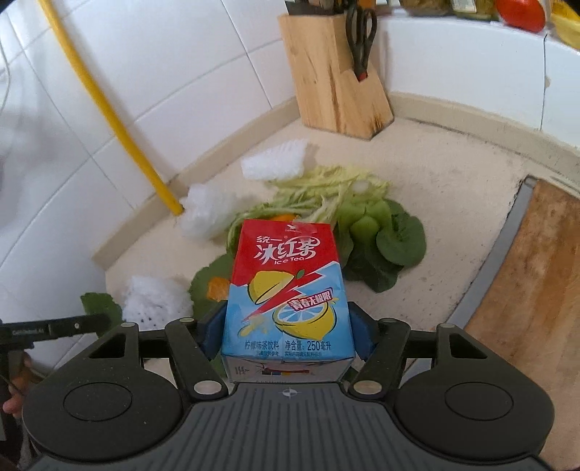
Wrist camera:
camera depth of the surface at (113, 189): 399 mm
depth of the surface at (414, 83): 345 mm
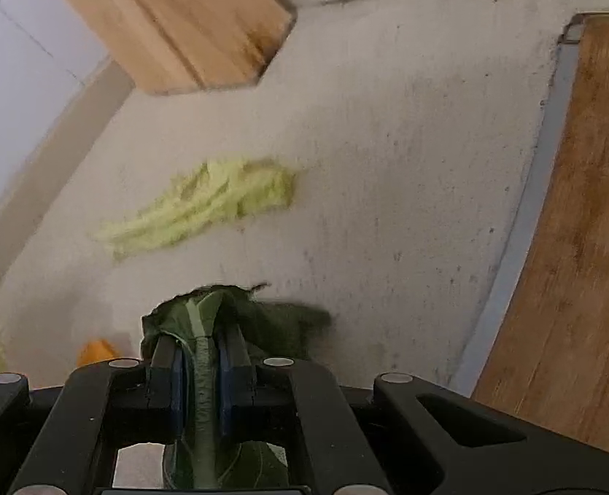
camera depth of the surface at (483, 187): 246 mm
depth of the surface at (394, 409): 83 mm
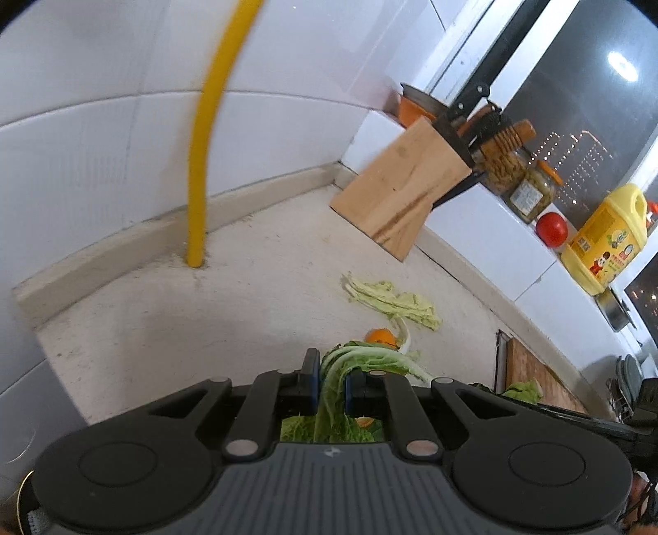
camera depth of the surface at (391, 179): 456 mm
depth of the surface at (363, 160): 574 mm
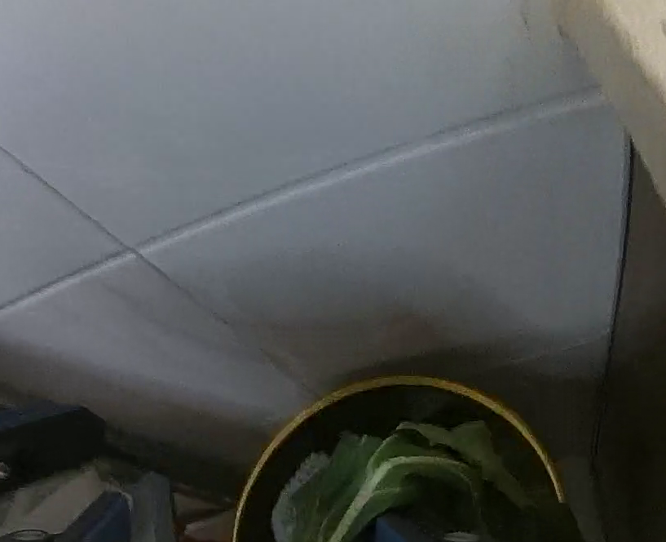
camera depth of the surface at (33, 197): 236 mm
depth of the surface at (627, 102): 158 mm
